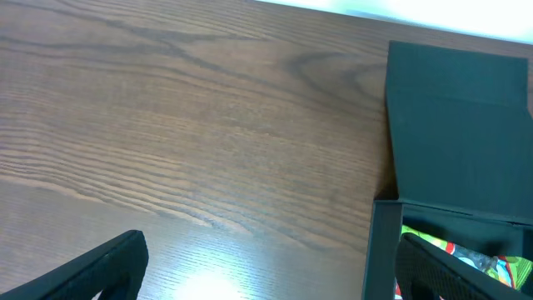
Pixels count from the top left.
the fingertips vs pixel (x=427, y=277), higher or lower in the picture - higher
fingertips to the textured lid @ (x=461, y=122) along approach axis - 27.3 cm
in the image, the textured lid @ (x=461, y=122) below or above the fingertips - above
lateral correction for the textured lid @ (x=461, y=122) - right
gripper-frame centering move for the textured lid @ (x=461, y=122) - right 26.2 cm, down 5.3 cm
